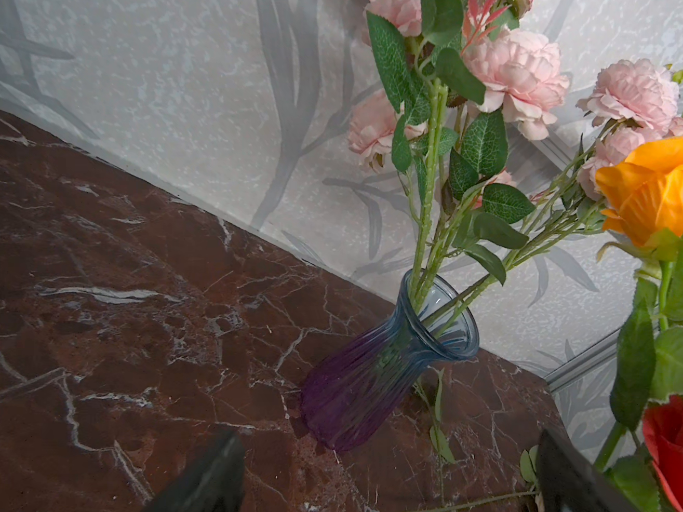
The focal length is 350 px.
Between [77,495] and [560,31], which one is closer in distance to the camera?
[77,495]

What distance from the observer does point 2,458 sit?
305mm

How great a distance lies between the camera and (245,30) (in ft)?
1.52

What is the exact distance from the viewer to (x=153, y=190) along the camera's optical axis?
55.1 centimetres

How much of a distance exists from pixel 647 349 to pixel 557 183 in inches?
8.35

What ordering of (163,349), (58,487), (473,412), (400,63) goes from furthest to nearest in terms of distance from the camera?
1. (473,412)
2. (163,349)
3. (58,487)
4. (400,63)

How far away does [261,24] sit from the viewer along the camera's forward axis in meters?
0.46

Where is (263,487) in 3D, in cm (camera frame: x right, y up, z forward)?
(-7.6, -22.2, 37.6)

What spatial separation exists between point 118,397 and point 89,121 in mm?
386

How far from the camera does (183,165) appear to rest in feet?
1.91

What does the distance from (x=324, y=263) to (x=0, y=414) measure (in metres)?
0.44

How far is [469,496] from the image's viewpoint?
49.3 centimetres

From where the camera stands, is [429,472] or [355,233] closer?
[429,472]

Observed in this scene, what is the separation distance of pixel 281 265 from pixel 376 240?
177 mm

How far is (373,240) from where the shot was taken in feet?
2.12

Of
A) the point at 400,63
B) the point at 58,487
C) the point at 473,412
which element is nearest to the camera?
the point at 400,63

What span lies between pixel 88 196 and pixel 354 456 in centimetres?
45.5

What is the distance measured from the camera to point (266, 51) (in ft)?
1.56

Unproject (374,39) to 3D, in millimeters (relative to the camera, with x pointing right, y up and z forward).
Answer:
(18, 105, 179)

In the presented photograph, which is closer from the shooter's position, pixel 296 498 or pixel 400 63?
pixel 400 63

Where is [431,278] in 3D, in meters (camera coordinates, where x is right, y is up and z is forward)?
(0.085, -0.019, 0.315)

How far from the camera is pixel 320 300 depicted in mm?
588

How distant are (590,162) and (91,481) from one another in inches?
19.21
